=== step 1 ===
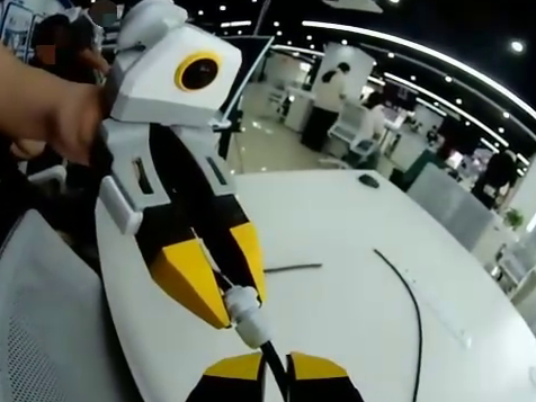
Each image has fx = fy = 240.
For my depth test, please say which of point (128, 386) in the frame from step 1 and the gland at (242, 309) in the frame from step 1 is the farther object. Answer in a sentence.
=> That's point (128, 386) in the frame from step 1.
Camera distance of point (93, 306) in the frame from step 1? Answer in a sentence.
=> I'd estimate 24.4 cm.
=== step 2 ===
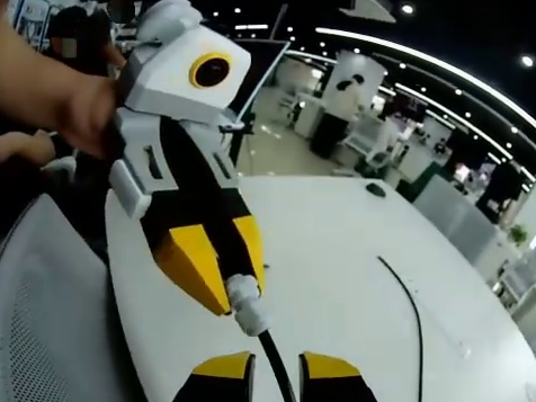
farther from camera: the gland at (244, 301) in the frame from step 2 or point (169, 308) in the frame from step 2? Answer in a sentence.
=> Point (169, 308) in the frame from step 2 is deeper.
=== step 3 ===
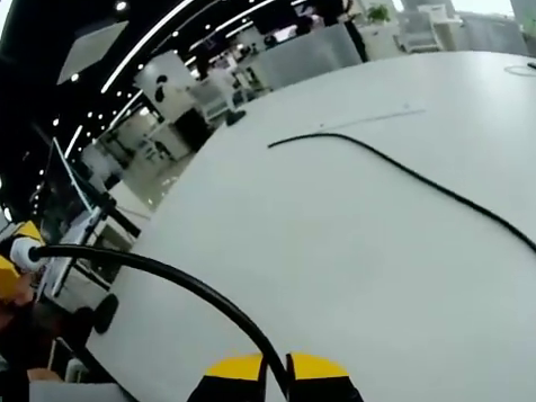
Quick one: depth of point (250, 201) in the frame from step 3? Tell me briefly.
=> 43.3 cm, roughly.
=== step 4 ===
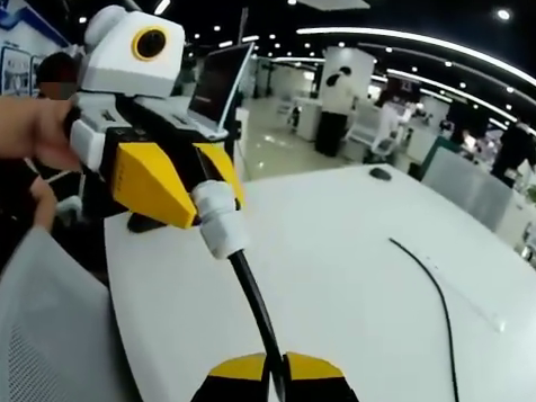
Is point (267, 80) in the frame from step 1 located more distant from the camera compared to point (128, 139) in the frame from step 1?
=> yes
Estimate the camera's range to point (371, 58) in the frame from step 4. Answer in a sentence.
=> It's 473.8 cm away.
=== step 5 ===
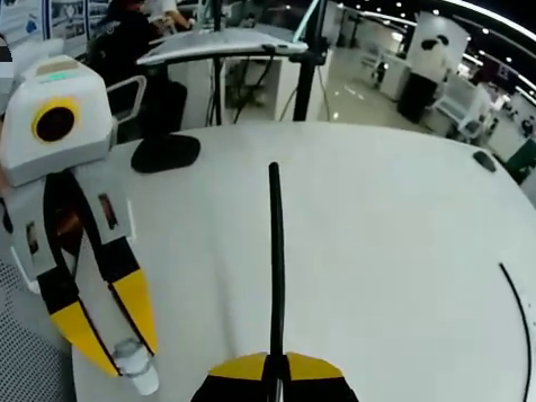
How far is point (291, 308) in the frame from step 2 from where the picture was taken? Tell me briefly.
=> 35.4 cm from the camera.
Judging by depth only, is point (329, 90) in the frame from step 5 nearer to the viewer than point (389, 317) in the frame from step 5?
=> no
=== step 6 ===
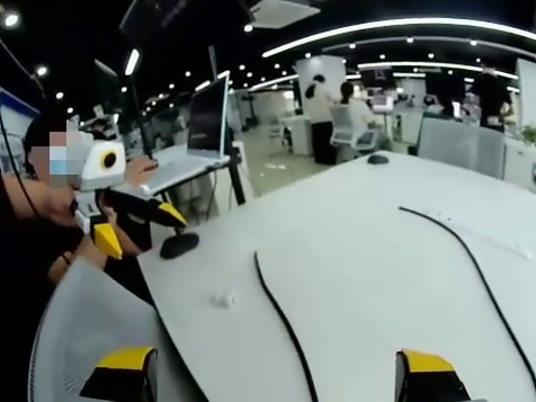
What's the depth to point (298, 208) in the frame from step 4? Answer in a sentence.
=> It's roughly 59.0 cm from the lens.
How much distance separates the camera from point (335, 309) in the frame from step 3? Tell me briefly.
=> Looks like 20.9 cm.
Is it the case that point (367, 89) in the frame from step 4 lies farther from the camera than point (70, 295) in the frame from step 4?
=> yes
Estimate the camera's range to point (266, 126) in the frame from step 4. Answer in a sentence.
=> It's 466.4 cm away.
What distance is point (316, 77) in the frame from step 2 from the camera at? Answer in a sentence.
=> I'd say 505.4 cm.
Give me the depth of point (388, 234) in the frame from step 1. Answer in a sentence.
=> That's 64.6 cm.
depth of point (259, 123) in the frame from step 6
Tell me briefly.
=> 556.5 cm.
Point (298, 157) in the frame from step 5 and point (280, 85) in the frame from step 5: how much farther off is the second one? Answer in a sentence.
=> Point (280, 85) in the frame from step 5 is 134.2 cm farther back.
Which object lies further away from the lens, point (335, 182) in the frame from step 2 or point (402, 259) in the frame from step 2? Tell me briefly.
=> Farther: point (335, 182) in the frame from step 2
